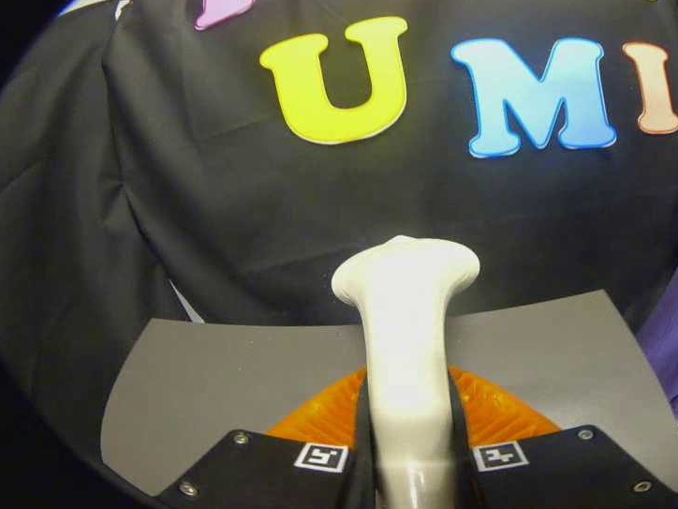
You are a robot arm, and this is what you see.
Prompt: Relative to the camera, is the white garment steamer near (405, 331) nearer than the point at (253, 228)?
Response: yes

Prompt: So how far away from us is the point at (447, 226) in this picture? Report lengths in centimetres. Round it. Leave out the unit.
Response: 67

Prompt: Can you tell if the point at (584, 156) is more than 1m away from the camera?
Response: no

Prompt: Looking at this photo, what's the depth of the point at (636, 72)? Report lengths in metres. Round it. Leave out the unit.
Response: 0.31

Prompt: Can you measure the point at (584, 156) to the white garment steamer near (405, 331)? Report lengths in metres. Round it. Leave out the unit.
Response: 0.67

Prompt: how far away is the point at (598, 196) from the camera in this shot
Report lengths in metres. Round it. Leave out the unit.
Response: 0.51

